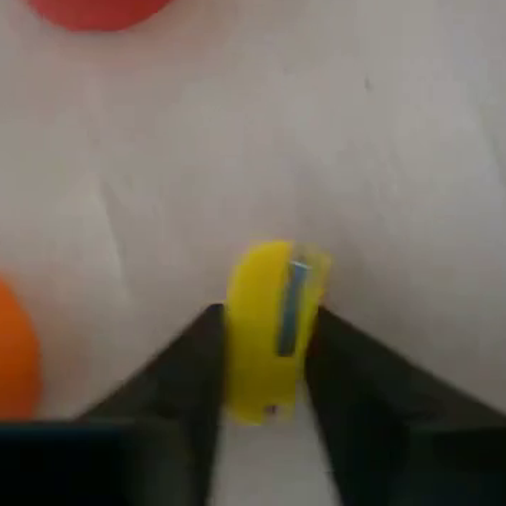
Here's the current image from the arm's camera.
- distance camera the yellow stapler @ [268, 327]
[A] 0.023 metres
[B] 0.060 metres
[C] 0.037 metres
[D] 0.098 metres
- [D]
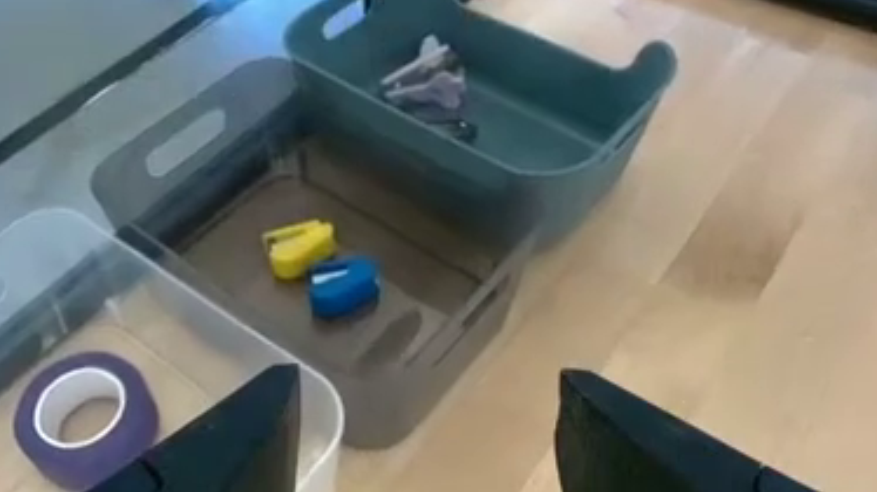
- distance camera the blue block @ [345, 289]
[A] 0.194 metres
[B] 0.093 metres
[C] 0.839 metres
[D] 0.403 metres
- [D]
